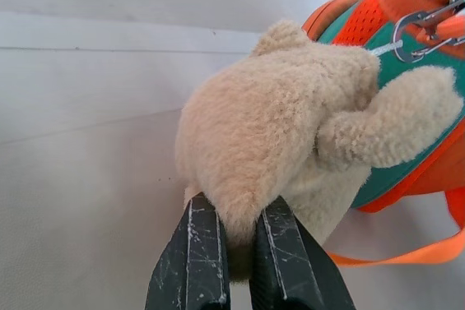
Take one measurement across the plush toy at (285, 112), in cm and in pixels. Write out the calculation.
Real size: about 5.5 cm
Opposite edges: (239, 62), (357, 190)
Size in pixels = sqrt((357 - 239)^2 + (190 - 62)^2) = 174 px
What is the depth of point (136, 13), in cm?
21.5
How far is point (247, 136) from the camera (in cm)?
7.9
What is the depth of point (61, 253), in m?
0.111
